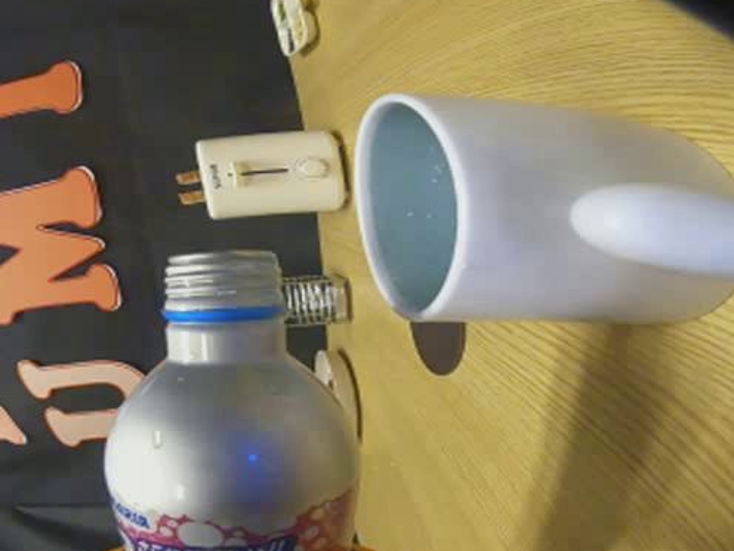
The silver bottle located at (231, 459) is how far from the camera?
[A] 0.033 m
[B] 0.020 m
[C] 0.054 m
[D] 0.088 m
D
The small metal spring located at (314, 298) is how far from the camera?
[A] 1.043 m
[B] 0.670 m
B
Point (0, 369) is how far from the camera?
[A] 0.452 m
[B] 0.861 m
B
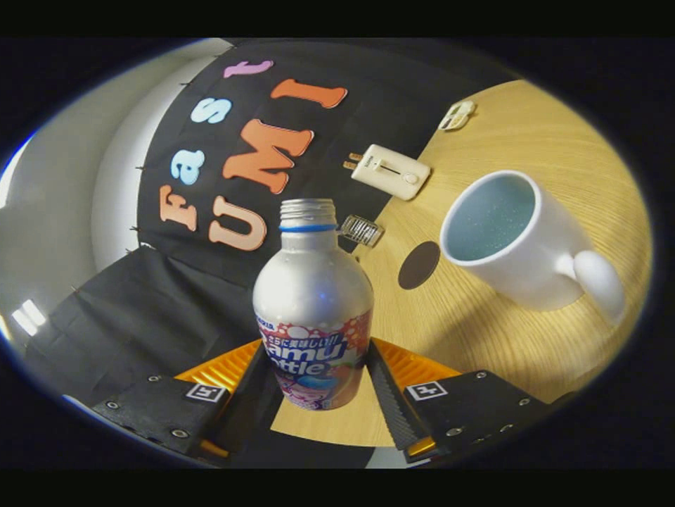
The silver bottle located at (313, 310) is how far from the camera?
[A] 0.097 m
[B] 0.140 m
A
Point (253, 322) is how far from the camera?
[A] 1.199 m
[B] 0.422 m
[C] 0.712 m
A
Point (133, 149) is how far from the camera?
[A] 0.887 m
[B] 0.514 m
A
